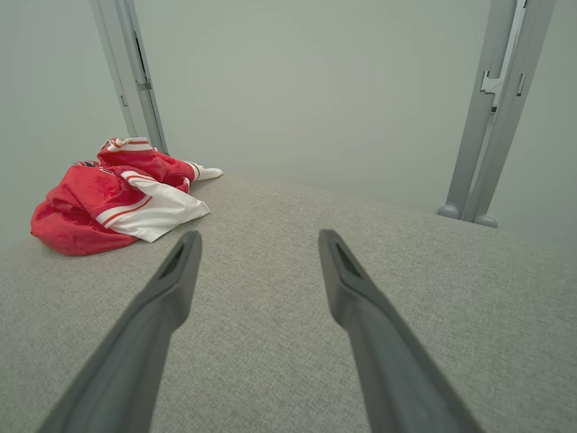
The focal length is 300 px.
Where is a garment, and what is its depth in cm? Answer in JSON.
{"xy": [119, 200], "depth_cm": 36.8}
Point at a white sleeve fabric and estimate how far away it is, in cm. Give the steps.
Location: (169, 208)
Opposite edges: (150, 241), (167, 184)
Apparent span = √((167 - 150)² + (241 - 184)²) = 59 px
True span ≈ 7.3 cm
Depth = focal length × true span / apparent span = 300 × 7.3 / 59 = 37.1 cm
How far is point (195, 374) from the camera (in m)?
0.212
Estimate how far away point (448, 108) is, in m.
0.555
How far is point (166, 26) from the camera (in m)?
0.911
